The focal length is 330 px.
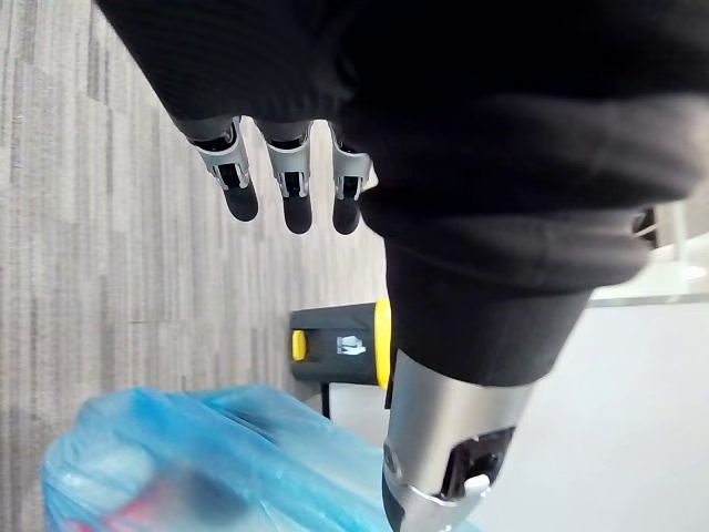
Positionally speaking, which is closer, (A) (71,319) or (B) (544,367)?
(B) (544,367)

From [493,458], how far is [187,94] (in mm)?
116

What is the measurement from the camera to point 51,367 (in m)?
0.574

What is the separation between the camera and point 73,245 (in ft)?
2.034

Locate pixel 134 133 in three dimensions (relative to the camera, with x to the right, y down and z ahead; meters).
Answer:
(-0.509, -0.318, 0.742)

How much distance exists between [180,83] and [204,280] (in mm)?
929

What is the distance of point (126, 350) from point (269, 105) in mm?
814

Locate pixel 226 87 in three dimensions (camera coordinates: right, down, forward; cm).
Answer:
(-3.0, -4.1, 7.2)

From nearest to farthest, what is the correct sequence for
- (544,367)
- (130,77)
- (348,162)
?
(544,367)
(348,162)
(130,77)

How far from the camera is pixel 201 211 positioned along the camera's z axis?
909mm

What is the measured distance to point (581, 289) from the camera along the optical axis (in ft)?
0.210

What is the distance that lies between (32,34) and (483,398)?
35.29 inches

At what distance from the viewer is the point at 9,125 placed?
1.754ft

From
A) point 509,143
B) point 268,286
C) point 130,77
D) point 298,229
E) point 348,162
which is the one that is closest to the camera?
point 509,143

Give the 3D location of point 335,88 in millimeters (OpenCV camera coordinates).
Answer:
(-5, -35, 61)

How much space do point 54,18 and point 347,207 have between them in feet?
2.742

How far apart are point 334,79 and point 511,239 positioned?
4.3 cm

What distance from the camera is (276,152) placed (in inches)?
5.45

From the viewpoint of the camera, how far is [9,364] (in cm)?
52.0

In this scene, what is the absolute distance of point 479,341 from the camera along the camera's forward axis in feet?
0.223

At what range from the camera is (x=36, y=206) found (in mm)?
567

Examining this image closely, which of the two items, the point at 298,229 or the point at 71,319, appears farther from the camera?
the point at 71,319
